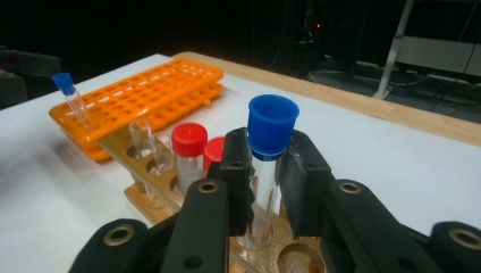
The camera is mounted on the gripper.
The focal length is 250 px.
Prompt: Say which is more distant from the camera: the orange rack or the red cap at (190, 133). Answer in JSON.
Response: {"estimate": "orange rack"}

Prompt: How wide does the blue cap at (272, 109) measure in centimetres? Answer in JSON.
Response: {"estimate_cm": 1.3}

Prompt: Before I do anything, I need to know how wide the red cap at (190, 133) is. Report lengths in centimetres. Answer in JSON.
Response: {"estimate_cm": 1.9}

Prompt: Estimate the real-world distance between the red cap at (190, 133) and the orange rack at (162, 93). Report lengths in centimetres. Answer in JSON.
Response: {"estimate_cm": 25.5}

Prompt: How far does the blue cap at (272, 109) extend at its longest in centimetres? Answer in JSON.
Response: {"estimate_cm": 2.1}

